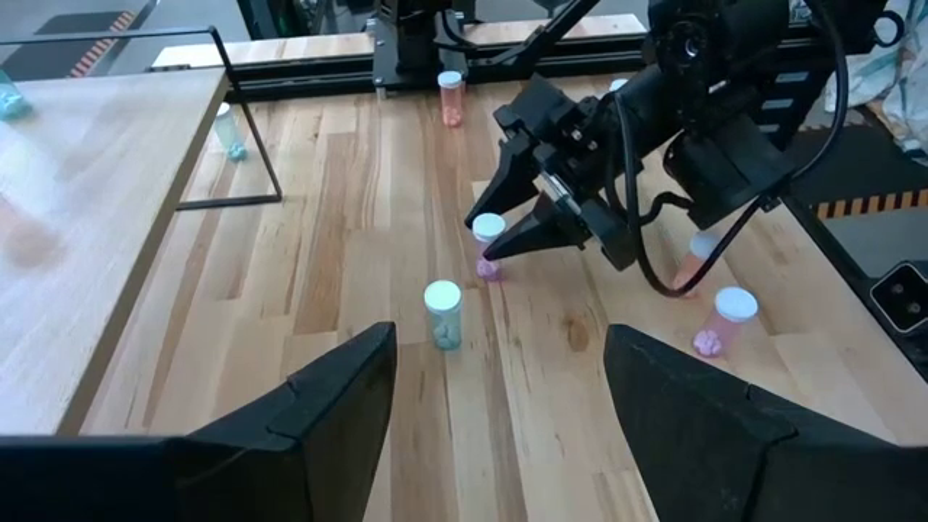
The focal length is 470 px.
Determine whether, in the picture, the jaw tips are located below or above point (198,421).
Above.
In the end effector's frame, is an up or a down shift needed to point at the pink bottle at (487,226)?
Down.
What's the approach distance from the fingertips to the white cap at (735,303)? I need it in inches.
7.9 in.
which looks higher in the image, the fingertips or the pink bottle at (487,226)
The pink bottle at (487,226).
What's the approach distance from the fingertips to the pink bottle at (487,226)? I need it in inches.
10.4 in.
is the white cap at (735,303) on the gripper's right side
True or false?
True.
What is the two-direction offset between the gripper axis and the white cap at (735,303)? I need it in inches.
Right: 6.9 in / down: 3.2 in.
